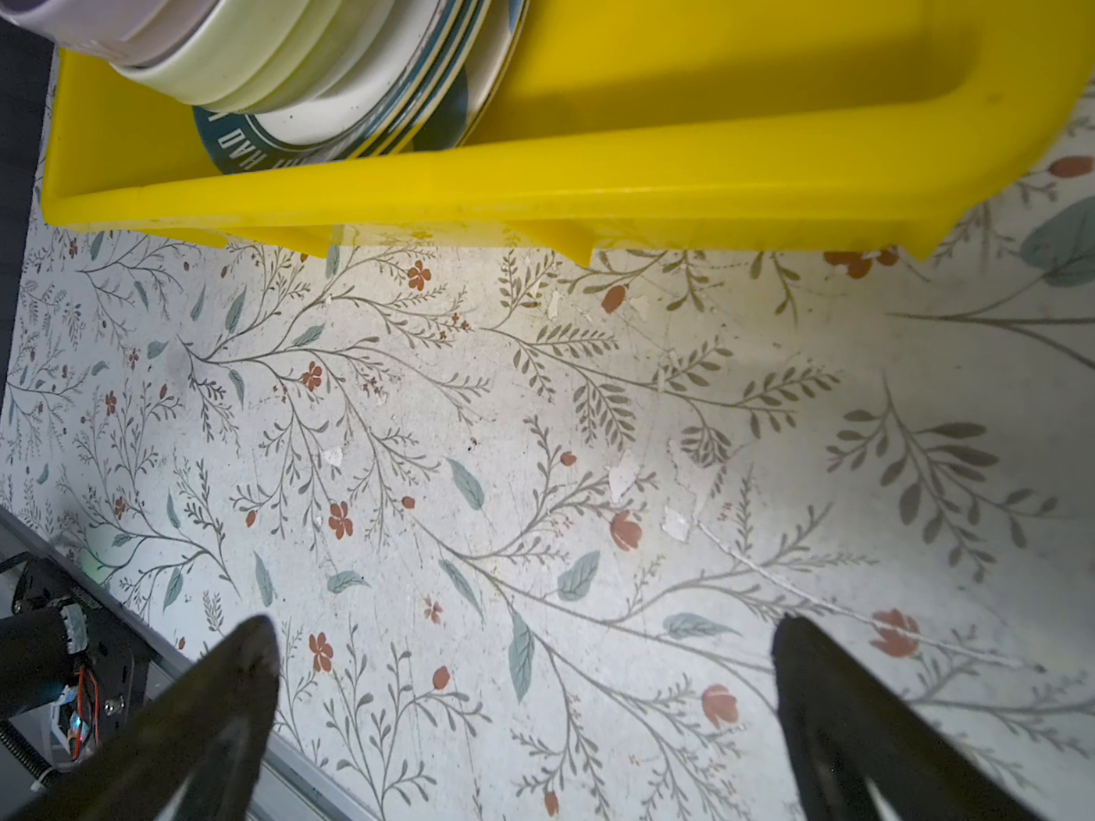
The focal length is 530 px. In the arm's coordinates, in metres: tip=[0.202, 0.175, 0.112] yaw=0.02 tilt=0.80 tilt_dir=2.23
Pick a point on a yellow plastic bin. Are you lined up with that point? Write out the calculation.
Yellow plastic bin: pixel (819, 60)
Where the gripper would land, going straight down: (679, 543)
Gap right in the image ≈ 0.053 m
Gap up in the image ≈ 0.142 m
Image right, in the arm's axes = (cos(yaw), sin(yaw)) = (cos(0.02), sin(0.02)) = (1.000, 0.020)
Image up, in the arm's axes = (-sin(yaw), cos(yaw)) = (-0.020, 1.000)
Move = gap right · image right + gap up · image up = 0.053 · (1.000, 0.020) + 0.142 · (-0.020, 1.000) = (0.050, 0.143) m
Target = tip + move = (0.202, 0.175) + (0.050, 0.143) = (0.252, 0.318) m
Distance to move = √(0.050² + 0.143²) = 0.151 m
Lined up (within 0.02 m)? 0.151 ≥ 0.02, so no
